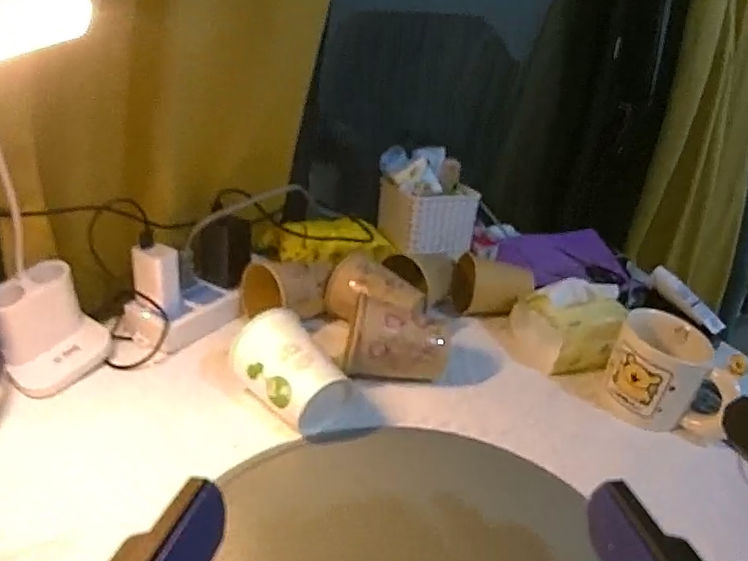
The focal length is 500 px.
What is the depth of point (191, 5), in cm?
31.8
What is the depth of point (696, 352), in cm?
42.7
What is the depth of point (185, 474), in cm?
30.9
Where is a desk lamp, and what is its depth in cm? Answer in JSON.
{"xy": [49, 343], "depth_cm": 36.0}
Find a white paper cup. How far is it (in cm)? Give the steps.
Pixel: (277, 361)
Opposite edges: (248, 322), (331, 427)
Span in the image = sqrt((331 - 248)^2 + (427 - 322)^2) = 134 px
Actual span: about 10.3 cm
Depth = focal length * actual span / span in the image = 500 * 10.3 / 134 = 38.4 cm
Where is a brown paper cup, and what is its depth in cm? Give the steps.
Pixel: (484, 288)
Opposite edges: (484, 314), (498, 262)
Span in the image = sqrt((498 - 484)^2 + (314 - 262)^2) = 54 px
Actual span: about 6.0 cm
Depth = focal length * actual span / span in the image = 500 * 6.0 / 54 = 55.6 cm
